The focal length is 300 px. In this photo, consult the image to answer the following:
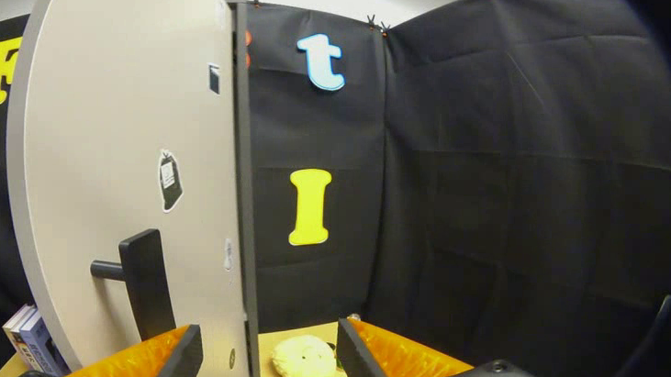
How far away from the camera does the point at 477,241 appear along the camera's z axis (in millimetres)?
861

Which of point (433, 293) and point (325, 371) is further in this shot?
point (433, 293)

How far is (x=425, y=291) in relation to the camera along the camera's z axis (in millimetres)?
1021

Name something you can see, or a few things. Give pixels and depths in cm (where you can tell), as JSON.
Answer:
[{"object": "yellow shoe", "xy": [305, 361], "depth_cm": 58.6}, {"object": "cabinet door", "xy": [129, 160]}]

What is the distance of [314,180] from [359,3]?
993 mm

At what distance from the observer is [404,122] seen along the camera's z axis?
1.134 metres

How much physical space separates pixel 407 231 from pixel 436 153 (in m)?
0.349

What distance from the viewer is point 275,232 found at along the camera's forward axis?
0.997m

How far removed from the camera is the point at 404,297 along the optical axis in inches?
44.14

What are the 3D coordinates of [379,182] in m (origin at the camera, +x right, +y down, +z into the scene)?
(0.178, -0.026, 1.194)

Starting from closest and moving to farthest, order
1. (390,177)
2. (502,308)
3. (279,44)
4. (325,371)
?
1. (325,371)
2. (502,308)
3. (279,44)
4. (390,177)

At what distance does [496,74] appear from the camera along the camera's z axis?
768 mm

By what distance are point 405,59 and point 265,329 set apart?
4.368 feet

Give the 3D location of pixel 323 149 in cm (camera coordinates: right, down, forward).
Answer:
(-3.9, -15.7, 106.5)

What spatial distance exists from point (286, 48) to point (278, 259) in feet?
2.854

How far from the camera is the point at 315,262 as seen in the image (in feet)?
3.545

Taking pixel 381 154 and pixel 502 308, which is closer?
pixel 502 308

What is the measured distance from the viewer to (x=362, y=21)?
115.7 centimetres
